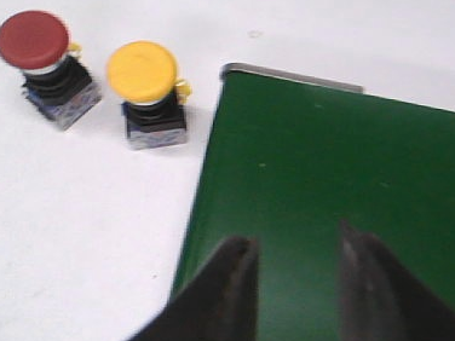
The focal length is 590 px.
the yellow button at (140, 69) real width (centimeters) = 3.6
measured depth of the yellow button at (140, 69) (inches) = 12.7
